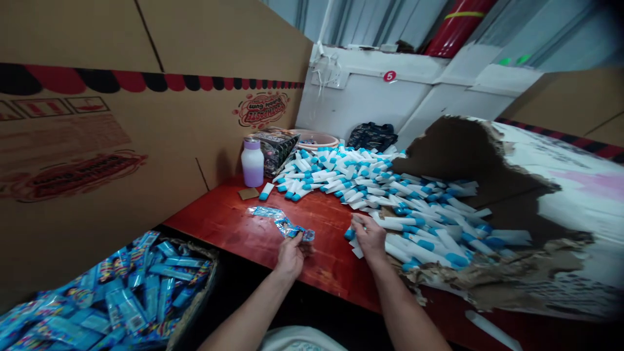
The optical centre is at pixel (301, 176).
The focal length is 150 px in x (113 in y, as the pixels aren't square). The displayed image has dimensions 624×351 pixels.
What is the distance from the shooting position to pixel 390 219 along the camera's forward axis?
20.21 inches

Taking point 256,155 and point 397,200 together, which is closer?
point 256,155

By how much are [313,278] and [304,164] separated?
51.4 cm

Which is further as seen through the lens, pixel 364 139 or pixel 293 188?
pixel 364 139

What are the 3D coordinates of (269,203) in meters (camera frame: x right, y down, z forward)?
(-0.112, 0.125, 0.542)

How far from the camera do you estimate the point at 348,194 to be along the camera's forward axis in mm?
587

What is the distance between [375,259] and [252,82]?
2.263 ft

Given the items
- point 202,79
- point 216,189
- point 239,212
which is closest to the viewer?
point 202,79

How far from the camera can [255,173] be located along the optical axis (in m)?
0.548

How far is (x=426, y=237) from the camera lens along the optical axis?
448mm

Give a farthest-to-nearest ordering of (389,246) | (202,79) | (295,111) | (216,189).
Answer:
(295,111), (216,189), (389,246), (202,79)

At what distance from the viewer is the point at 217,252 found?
1.416ft

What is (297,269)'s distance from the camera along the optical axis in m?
0.333

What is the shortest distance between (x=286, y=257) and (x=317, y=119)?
871 mm

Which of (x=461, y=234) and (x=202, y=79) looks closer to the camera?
(x=202, y=79)

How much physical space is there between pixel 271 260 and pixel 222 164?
41.8cm

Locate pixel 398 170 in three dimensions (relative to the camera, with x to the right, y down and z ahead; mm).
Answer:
(448, -37, 706)

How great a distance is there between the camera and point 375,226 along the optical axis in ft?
1.110

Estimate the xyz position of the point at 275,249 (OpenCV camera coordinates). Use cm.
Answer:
(-6.9, 25.5, 40.9)

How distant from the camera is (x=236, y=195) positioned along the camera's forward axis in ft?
1.807

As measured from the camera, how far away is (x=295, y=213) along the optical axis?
20.72 inches

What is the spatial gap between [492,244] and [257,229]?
2.198ft

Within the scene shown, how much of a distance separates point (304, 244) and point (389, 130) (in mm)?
800
